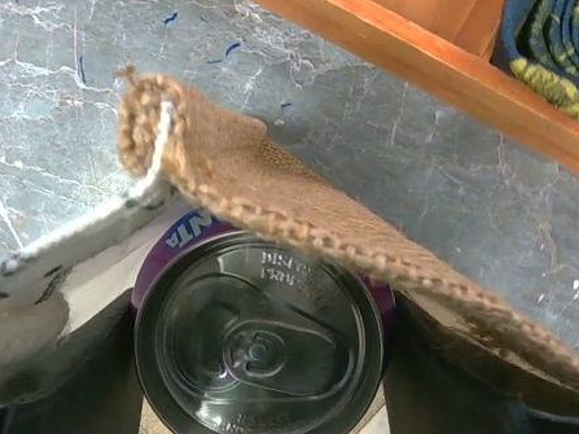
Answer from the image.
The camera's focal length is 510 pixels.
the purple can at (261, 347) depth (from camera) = 11.0 centimeters.
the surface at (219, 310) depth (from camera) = 11.0 centimeters.
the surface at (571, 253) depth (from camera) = 21.9 centimeters.
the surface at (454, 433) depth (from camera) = 8.6 centimeters.
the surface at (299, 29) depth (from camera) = 20.8 centimeters.
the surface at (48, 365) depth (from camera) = 8.7 centimeters.
